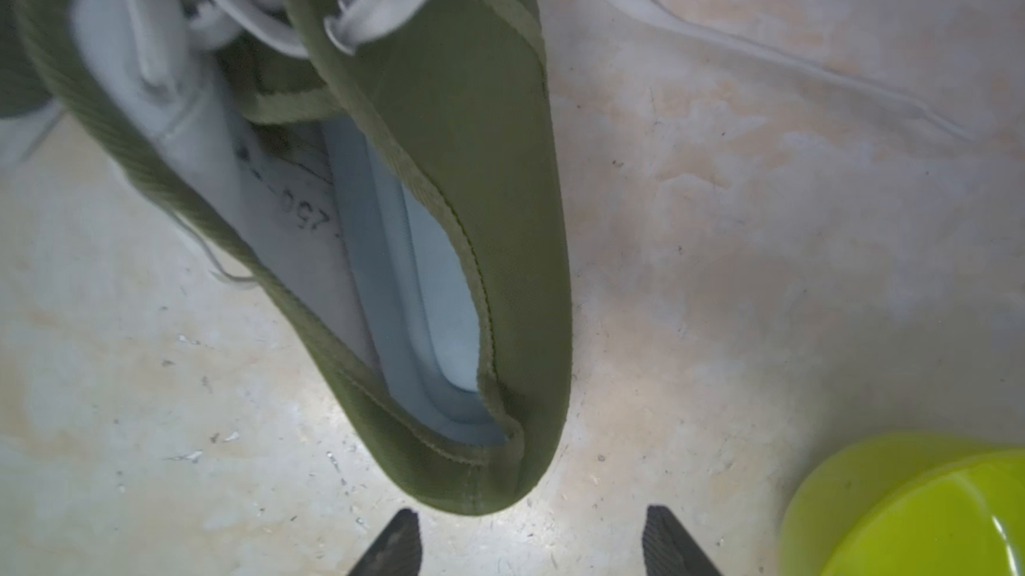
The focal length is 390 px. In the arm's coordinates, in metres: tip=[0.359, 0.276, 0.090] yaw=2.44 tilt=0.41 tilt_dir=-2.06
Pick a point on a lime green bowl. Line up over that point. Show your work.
Lime green bowl: at (937, 526)
Where the gripper would land: (553, 403)
Offset right in the image ≈ 0.150 m
Offset up in the image ≈ -0.036 m
Image right, in the arm's axes = (cos(yaw), sin(yaw)) = (cos(2.44), sin(2.44)) = (-0.764, 0.645)
Image up, in the arm's axes = (-sin(yaw), cos(yaw)) = (-0.645, -0.764)
Move = offset right × image right + offset up × image up = 0.150 × (-0.764, 0.645) + (-0.036) × (-0.645, -0.764) = (-0.091, 0.124) m
Goal = tip + move = (0.359, 0.276) + (-0.091, 0.124) = (0.268, 0.400) m
Length of the move = √((-0.091)² + 0.124²) = 0.154 m
Lined up before the move (within 0.02 m)? 0.154 ≥ 0.02, so no
